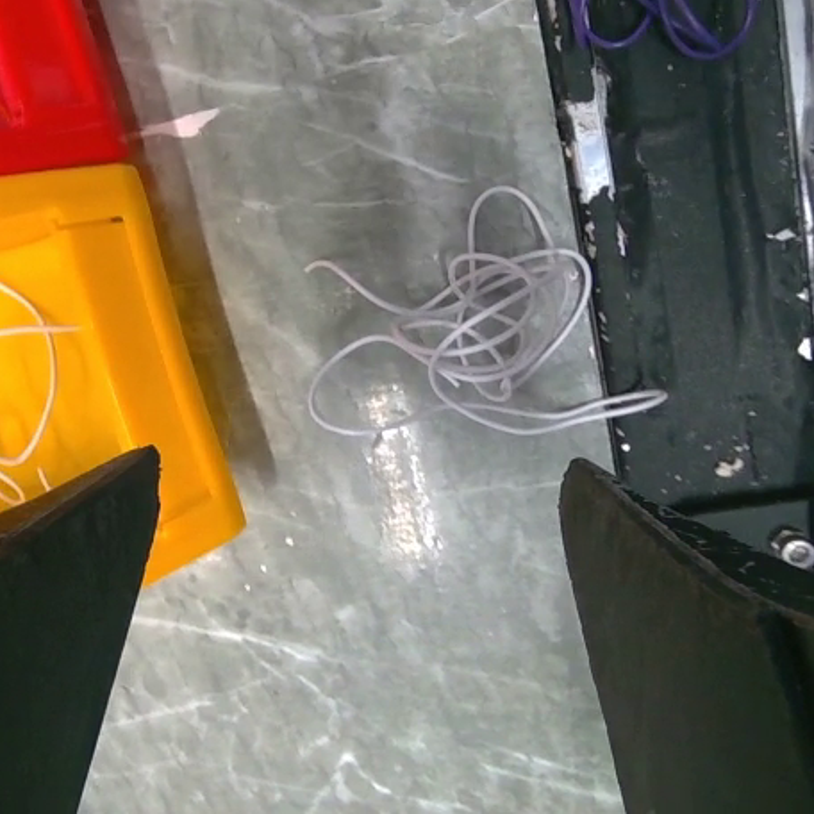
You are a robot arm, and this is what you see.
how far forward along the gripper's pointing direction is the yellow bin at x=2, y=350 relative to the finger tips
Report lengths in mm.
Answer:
90 mm
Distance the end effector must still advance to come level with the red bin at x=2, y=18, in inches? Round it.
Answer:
4 in
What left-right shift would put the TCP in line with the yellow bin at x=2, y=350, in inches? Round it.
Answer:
5 in left
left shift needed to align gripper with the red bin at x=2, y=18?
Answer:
yes
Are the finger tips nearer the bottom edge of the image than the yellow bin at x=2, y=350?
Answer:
yes
